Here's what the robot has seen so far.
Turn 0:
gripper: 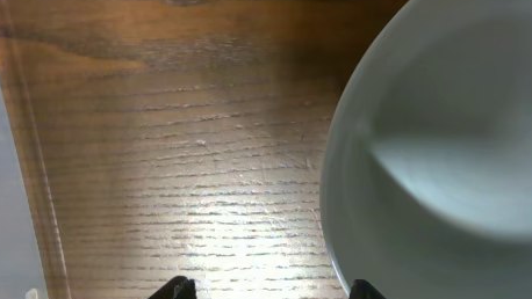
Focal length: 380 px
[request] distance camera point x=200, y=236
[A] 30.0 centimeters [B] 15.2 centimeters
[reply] [B] 15.2 centimeters
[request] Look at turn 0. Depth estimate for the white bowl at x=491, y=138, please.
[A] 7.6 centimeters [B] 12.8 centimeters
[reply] [B] 12.8 centimeters
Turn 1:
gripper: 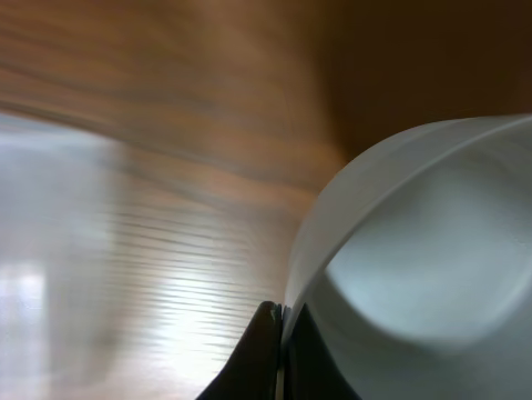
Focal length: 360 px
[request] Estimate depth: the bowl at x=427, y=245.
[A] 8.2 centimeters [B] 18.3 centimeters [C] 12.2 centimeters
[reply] [C] 12.2 centimeters
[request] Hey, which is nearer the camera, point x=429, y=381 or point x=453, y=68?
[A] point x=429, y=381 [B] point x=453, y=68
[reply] [A] point x=429, y=381
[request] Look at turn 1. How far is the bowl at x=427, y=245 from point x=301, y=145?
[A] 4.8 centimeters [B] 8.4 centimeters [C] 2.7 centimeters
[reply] [B] 8.4 centimeters
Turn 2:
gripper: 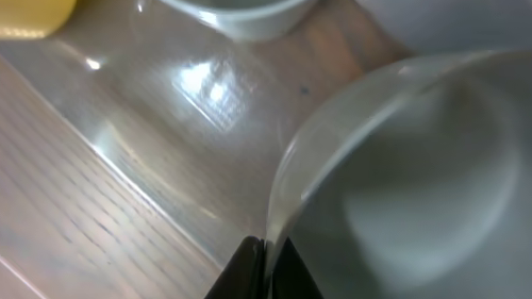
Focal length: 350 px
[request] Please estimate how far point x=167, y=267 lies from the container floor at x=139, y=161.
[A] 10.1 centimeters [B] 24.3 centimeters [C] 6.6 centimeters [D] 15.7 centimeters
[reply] [C] 6.6 centimeters
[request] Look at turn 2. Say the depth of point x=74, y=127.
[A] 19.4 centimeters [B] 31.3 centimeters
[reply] [A] 19.4 centimeters
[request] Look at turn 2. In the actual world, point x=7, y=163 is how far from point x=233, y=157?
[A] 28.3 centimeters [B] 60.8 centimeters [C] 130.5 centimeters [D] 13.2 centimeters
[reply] [D] 13.2 centimeters
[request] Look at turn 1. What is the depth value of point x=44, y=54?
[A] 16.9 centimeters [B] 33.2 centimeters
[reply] [A] 16.9 centimeters
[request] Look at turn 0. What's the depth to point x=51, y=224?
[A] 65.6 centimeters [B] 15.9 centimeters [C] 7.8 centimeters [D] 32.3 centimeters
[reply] [B] 15.9 centimeters
